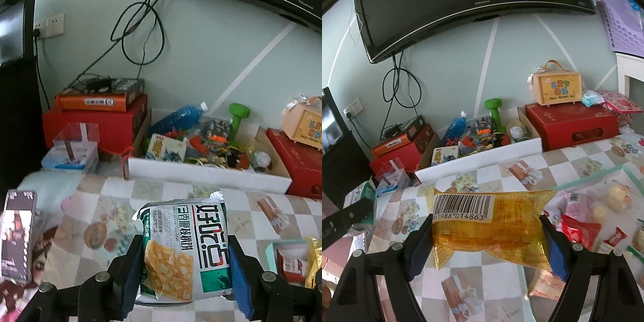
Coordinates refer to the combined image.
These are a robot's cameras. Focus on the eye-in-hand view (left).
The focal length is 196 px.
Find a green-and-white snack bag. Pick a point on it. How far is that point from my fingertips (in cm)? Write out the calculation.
Where the fingertips would meet: pixel (182, 241), depth ~ 13.1 cm
Green-and-white snack bag: pixel (184, 251), depth ~ 9.8 cm
Ahead = object depth - fingertip depth = 9.8 - 13.1 = -3.3 cm
Right of the fingertips ~ 0.1 cm
Down from the fingertips ~ -0.3 cm
Straight-line distance = sqrt(ahead**2 + right**2 + down**2) = sqrt((-3.3)**2 + 0.1**2 + (-0.3)**2) = 3.3 cm
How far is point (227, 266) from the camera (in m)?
0.095
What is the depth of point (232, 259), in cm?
9.4
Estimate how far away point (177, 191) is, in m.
0.405
